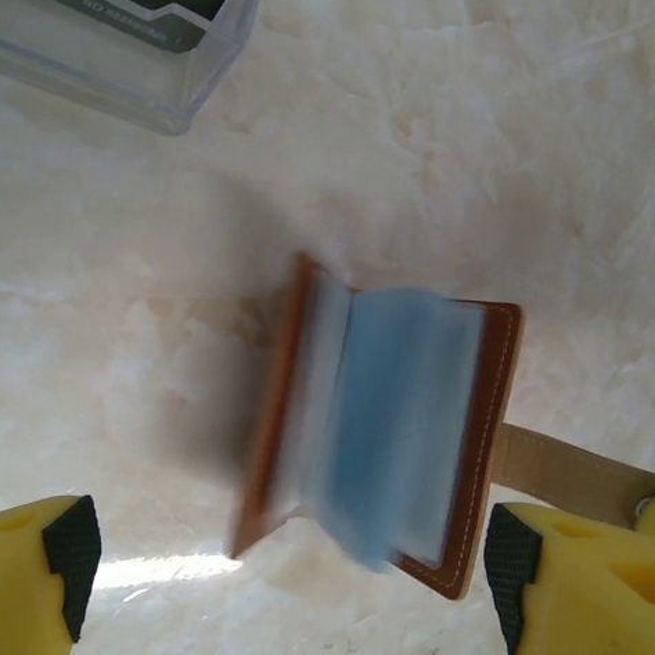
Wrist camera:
distance from fingertips to the strap seen at <582, 482>? -> 12.0 centimetres.
